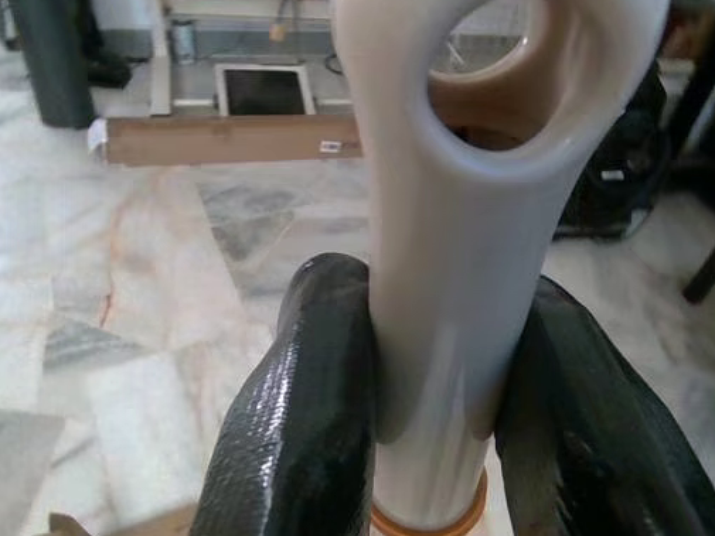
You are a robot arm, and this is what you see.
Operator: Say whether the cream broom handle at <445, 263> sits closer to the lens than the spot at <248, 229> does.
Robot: yes
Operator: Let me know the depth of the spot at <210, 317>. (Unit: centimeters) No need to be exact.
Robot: 104
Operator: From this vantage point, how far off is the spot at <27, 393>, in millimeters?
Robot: 911
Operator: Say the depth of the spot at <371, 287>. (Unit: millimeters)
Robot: 76
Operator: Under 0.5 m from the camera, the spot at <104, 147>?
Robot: no
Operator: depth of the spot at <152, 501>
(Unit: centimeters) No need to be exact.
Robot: 81
